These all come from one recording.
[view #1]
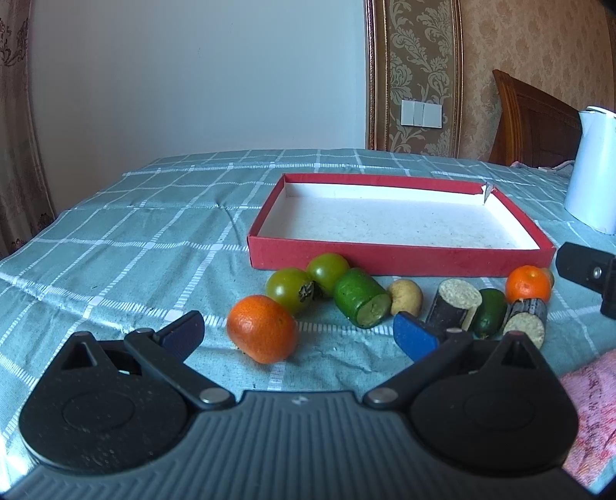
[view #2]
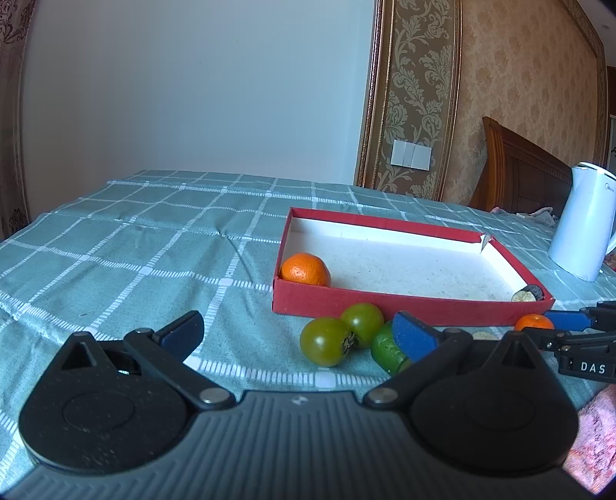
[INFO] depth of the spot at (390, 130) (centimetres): 87.6
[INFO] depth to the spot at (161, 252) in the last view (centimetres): 30.0
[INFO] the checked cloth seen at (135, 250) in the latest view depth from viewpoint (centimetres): 29.6
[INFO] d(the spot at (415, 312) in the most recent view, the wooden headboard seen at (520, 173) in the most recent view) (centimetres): 135.2
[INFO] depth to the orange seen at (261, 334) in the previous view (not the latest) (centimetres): 15.0
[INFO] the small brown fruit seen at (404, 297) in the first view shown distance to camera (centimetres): 18.7
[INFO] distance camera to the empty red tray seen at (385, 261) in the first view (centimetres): 23.2
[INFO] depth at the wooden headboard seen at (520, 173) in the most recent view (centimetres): 106.2
